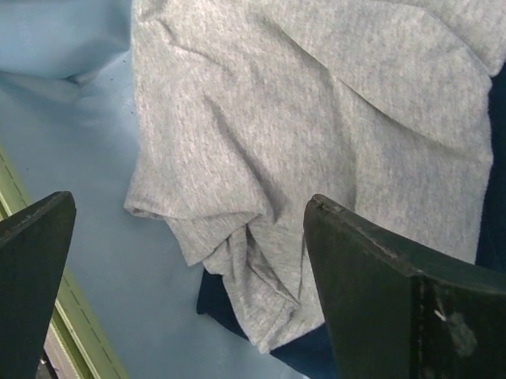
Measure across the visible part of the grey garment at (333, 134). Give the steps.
Actual span ~ 19.7 cm
Edge pixels: (139, 134), (489, 134)
Span in pixels = 489 - 139 = 350 px
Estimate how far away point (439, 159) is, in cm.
20.5
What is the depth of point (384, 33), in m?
0.207
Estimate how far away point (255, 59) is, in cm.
23.0
